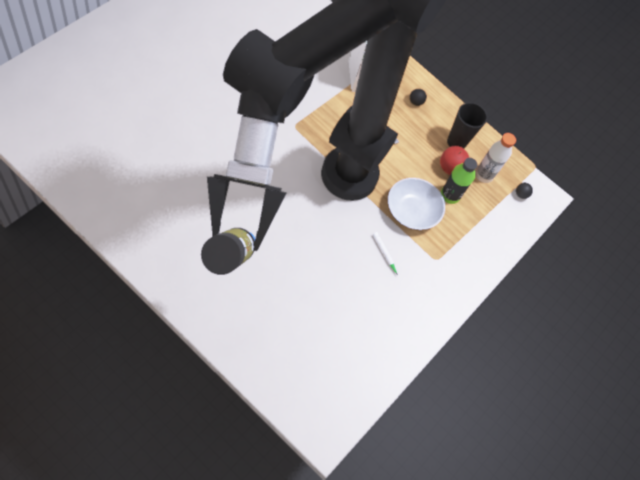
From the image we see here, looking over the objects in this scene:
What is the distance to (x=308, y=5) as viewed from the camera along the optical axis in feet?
6.14

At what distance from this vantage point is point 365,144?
146.5 centimetres

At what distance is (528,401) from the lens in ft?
7.02

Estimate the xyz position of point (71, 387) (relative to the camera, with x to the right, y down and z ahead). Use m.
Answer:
(-0.672, 0.399, 1.951)

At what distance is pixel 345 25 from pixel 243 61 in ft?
0.54

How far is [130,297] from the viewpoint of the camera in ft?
6.85

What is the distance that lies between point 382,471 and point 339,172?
88.4 cm

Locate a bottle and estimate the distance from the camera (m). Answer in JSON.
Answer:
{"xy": [495, 158], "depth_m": 1.625}

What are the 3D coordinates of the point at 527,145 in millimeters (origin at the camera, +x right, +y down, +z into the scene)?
(738, -336, 2565)

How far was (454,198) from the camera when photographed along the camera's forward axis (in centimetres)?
164.7

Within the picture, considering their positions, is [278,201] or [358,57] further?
[358,57]

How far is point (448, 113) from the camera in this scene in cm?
178.7

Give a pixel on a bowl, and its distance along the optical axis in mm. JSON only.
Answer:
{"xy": [416, 203], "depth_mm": 1652}

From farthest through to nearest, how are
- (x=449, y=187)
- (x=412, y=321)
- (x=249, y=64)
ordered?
(x=449, y=187)
(x=412, y=321)
(x=249, y=64)

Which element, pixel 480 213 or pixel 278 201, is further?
pixel 480 213

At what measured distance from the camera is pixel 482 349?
219.1cm

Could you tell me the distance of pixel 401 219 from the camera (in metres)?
1.62

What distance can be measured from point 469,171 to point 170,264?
66.7 centimetres

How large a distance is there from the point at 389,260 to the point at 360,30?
24.36 inches
